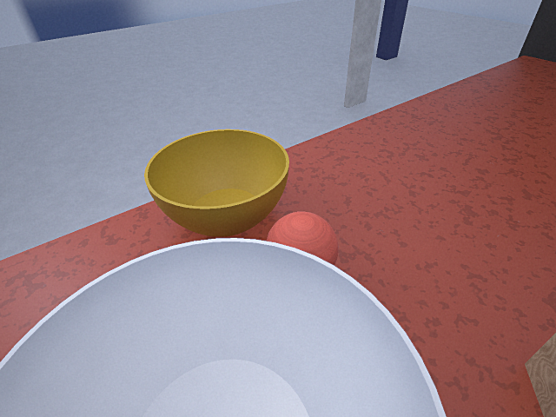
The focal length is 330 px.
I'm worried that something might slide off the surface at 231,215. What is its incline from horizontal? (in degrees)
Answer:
83
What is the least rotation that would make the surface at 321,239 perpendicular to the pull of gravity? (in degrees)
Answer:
38
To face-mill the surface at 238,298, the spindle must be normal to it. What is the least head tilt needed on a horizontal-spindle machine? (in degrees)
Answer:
42
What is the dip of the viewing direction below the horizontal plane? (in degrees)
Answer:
41
